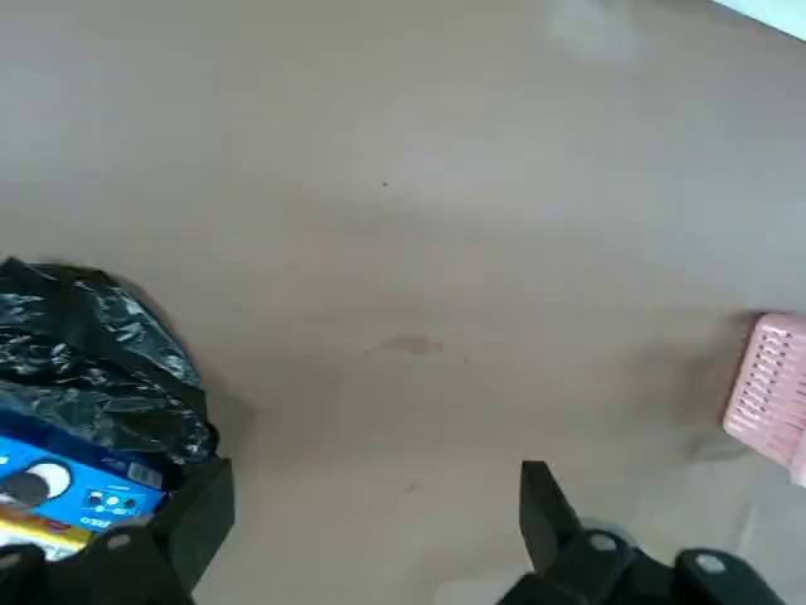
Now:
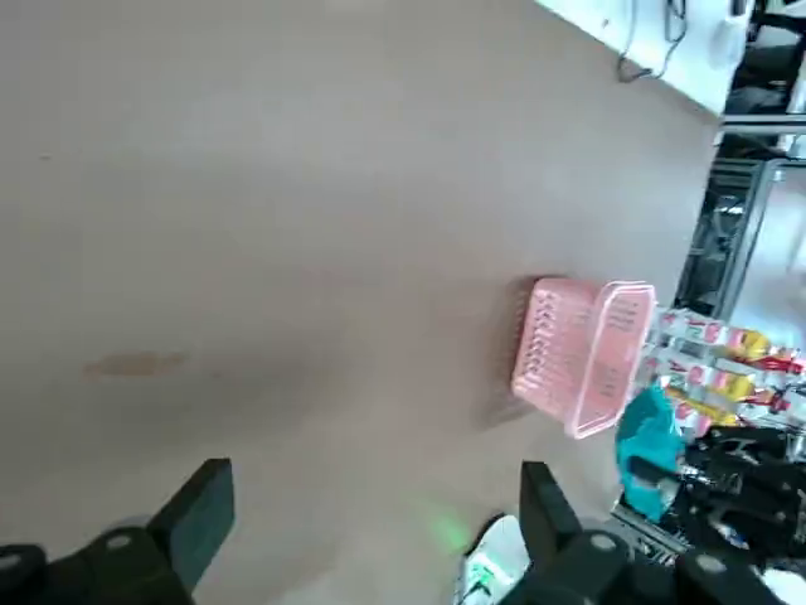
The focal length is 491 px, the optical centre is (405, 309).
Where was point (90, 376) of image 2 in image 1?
[383, 350]
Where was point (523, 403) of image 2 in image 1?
[737, 444]
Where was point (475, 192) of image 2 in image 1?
[703, 222]
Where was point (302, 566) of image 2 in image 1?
[505, 554]
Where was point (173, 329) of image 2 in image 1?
[442, 322]
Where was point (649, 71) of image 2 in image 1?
out of view
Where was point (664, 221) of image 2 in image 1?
out of view
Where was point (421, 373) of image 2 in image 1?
[632, 393]
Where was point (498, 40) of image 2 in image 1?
[741, 78]
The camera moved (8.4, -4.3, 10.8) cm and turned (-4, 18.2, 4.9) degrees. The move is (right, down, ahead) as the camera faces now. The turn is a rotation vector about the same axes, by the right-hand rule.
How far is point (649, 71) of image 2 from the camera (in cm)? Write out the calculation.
Same point in image 1: out of view, so can't triangulate
Depth by eye ≈ 94.8 cm
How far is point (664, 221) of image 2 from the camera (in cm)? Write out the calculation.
Same point in image 1: out of view, so can't triangulate
Depth by eye ≈ 119.1 cm
